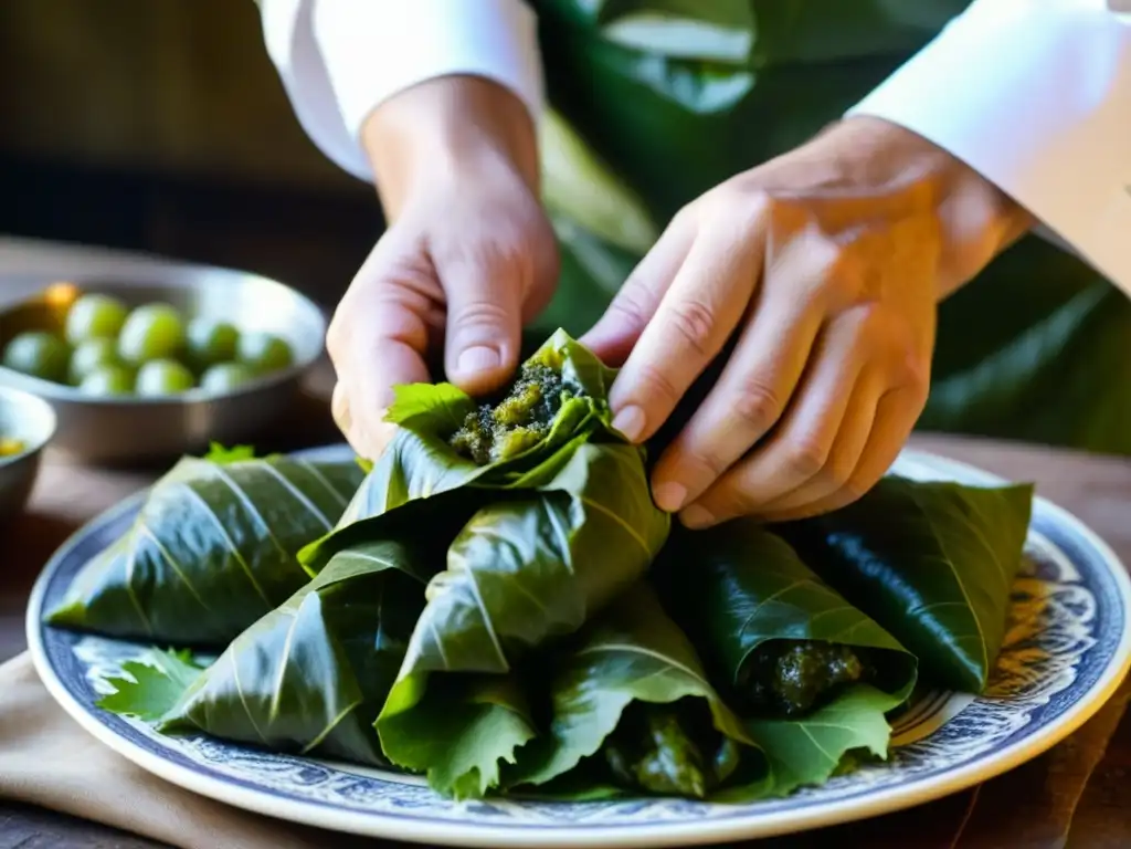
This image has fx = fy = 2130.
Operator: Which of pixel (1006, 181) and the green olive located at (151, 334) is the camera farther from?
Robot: I'd go with the green olive located at (151, 334).
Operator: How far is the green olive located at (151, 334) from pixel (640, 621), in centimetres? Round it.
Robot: They're about 27 cm apart.
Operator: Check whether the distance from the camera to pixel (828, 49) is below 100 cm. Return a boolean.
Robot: true
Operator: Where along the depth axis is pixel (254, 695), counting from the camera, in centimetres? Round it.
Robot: It's about 43 cm away.
